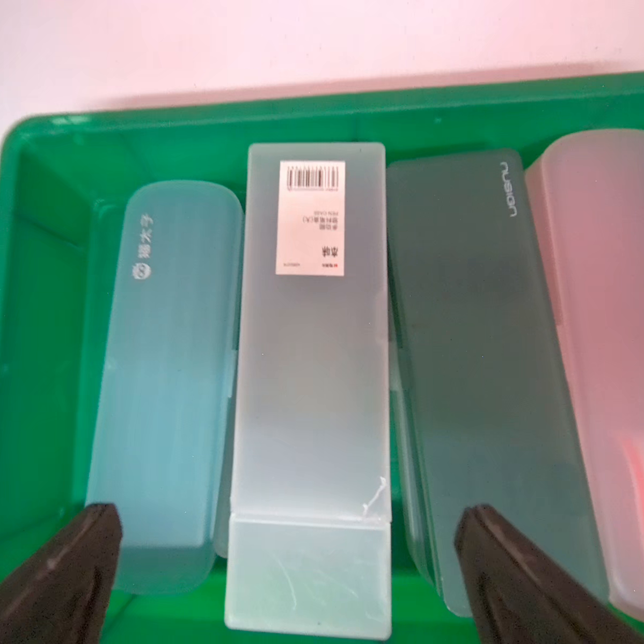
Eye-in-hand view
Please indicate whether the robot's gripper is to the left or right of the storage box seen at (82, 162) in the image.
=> Right.
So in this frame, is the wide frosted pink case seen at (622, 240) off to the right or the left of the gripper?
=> Right.
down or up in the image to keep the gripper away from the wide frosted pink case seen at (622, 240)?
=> Down.
